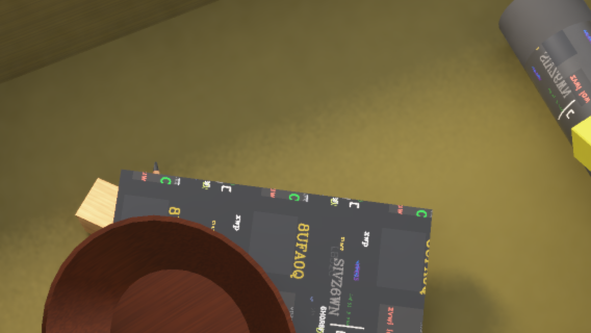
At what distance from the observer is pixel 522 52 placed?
0.721 meters

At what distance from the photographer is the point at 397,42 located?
30.36 inches

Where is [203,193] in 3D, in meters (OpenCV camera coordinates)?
(-0.060, 0.017, 0.652)

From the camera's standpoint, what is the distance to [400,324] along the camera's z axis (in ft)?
2.104

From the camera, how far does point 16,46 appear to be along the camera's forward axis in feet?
2.433

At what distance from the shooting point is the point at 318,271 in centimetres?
64.5

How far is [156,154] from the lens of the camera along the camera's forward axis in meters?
0.739

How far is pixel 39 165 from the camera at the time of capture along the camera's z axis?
0.739 m

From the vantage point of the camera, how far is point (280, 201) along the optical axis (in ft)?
2.147

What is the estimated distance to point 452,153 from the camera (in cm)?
72.8

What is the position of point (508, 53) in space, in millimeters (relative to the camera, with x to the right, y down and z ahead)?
(160, -85, 762)
